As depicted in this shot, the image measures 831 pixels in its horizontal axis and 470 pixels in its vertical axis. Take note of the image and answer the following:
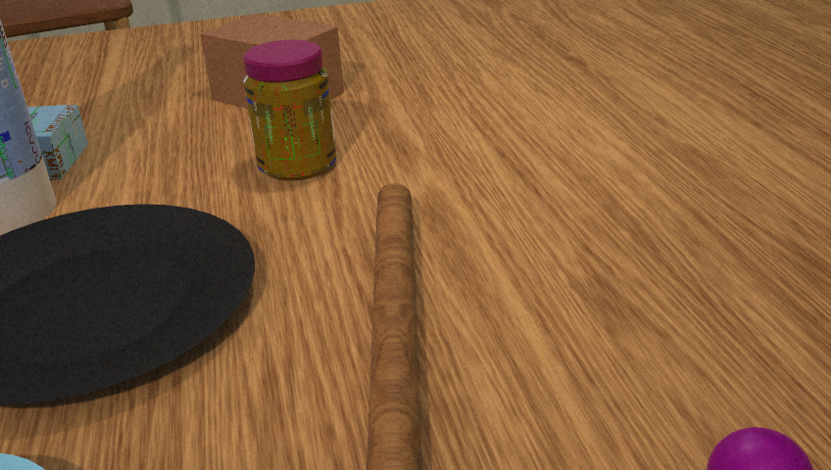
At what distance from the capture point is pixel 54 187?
0.669m

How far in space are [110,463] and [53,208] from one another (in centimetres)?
29.9

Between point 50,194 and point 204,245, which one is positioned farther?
point 50,194

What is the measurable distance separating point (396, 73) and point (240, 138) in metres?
0.204

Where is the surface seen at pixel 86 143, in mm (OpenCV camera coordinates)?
(-295, -82, 737)

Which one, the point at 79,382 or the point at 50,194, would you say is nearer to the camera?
the point at 79,382

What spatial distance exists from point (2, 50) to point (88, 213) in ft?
0.413

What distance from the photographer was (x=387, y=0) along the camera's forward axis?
3.658ft

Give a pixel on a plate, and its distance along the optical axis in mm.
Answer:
(112, 296), 522 mm

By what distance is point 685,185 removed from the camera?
0.621 metres

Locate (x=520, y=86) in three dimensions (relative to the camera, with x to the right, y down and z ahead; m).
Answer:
(0.104, -0.147, 0.814)

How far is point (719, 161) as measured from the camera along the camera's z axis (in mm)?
653

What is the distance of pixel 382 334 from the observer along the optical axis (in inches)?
17.39

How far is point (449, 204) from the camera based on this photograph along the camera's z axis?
2.012 ft

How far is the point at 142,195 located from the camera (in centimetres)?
65.0

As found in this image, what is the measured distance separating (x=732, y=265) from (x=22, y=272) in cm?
46.6

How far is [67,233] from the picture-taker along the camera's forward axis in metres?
0.580

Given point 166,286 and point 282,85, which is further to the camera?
point 282,85
